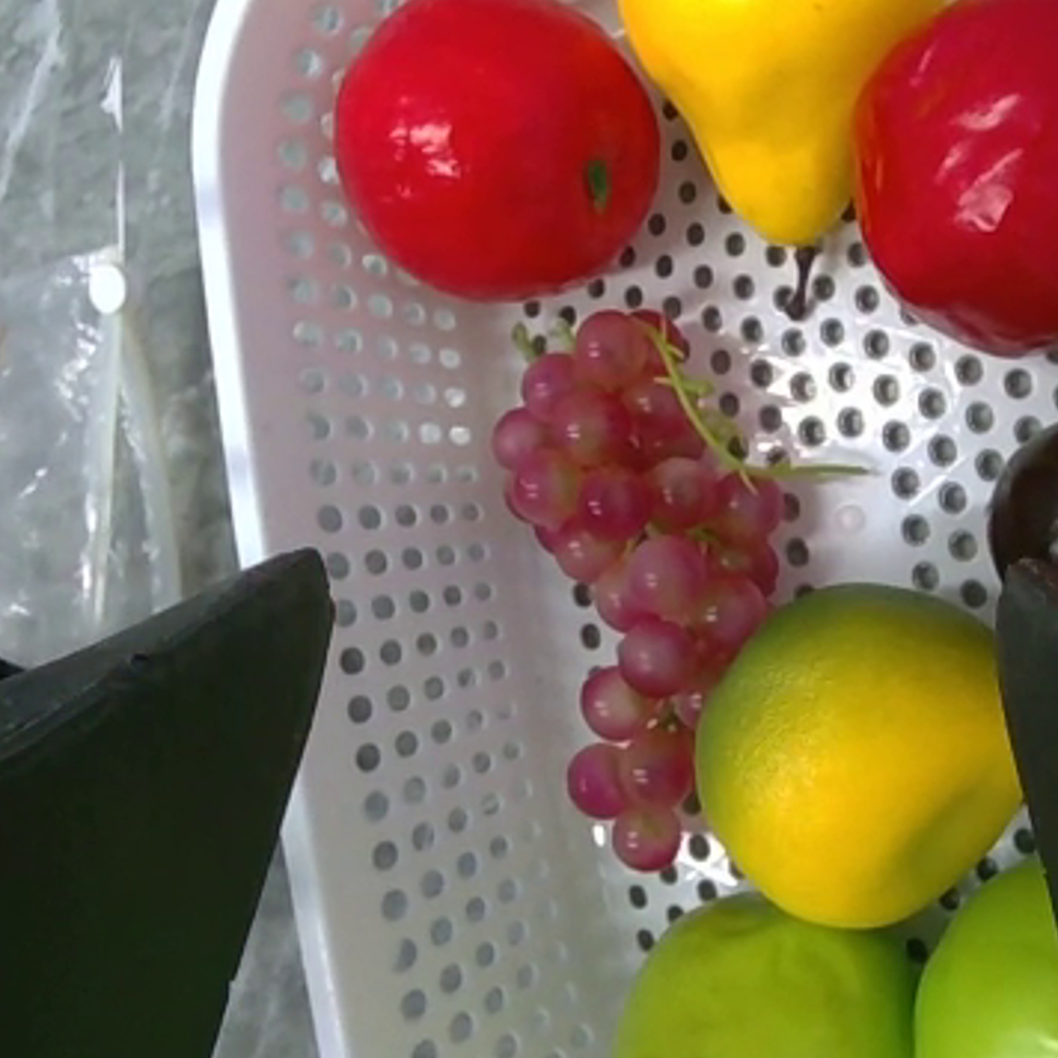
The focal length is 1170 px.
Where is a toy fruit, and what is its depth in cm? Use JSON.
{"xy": [497, 132], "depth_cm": 26.4}
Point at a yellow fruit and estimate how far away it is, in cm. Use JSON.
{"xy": [860, 786], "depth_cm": 22.6}
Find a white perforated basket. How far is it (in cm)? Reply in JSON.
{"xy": [476, 934], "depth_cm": 29.1}
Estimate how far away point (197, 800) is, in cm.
11.3
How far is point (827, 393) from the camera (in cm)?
30.2
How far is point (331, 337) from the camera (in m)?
0.299
